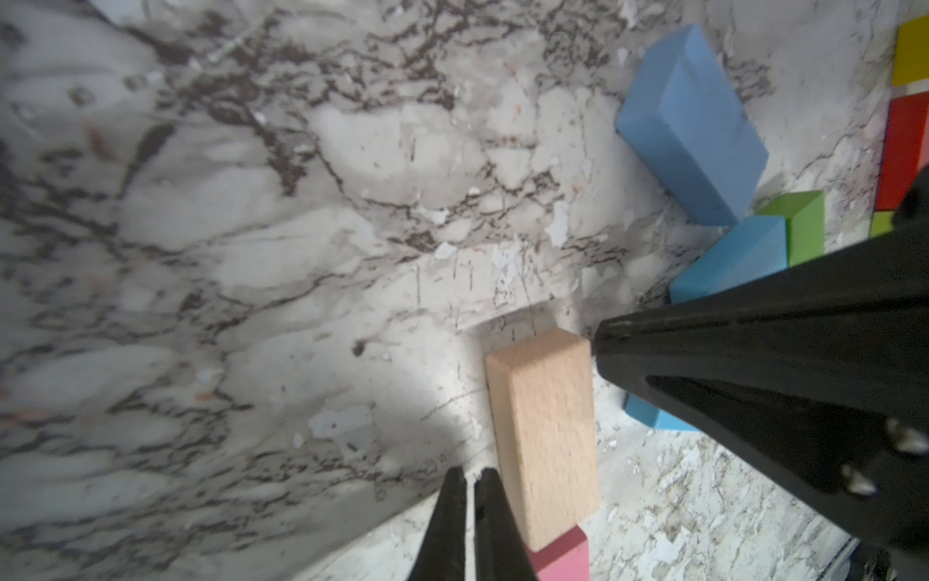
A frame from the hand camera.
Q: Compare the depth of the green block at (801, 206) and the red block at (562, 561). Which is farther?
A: The green block is further away.
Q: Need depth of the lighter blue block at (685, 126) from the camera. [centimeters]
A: Roughly 10.0 cm.
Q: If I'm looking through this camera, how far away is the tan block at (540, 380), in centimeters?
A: About 8.9 cm from the camera.
